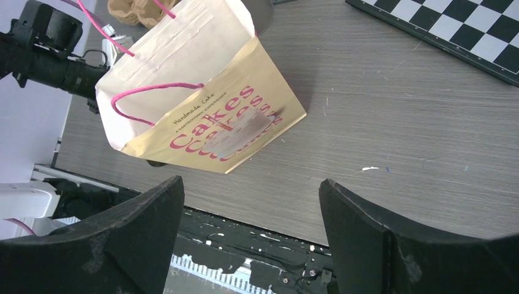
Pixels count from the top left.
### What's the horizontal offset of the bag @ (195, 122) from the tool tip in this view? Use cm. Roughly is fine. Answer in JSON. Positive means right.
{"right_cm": -7}

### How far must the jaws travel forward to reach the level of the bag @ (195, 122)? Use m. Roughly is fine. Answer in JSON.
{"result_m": 0.16}

